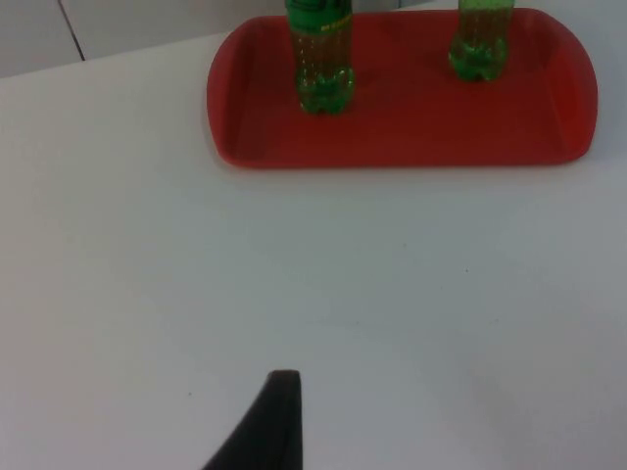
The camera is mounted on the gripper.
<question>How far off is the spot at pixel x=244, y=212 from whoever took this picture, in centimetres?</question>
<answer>54.0 centimetres</answer>
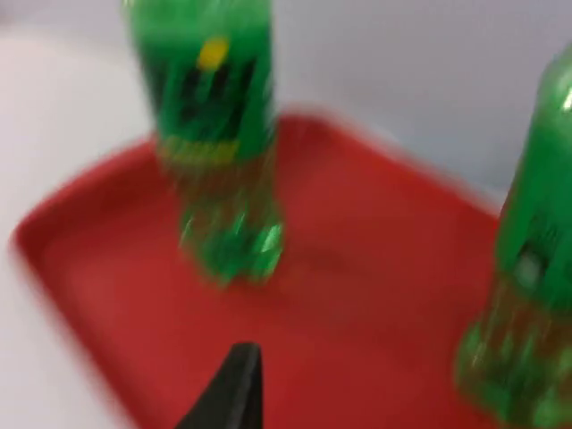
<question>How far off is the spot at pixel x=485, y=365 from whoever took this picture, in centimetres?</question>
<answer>23.6 centimetres</answer>
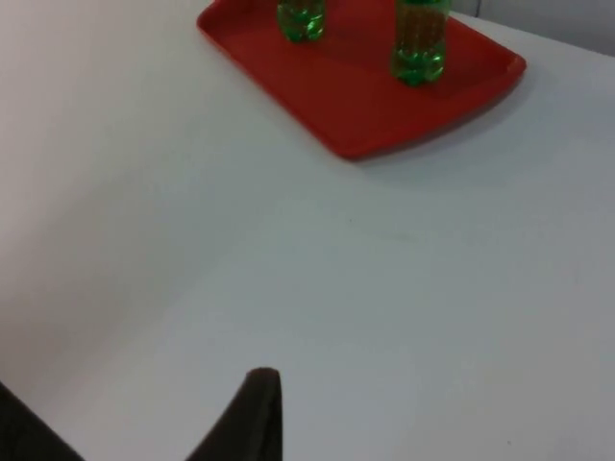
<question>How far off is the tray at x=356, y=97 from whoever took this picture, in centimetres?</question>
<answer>65.2 centimetres</answer>
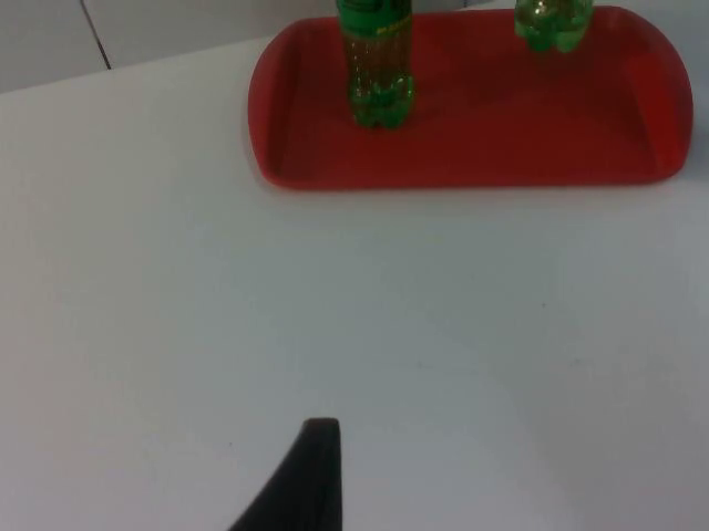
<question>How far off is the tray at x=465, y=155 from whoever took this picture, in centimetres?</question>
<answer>58.3 centimetres</answer>
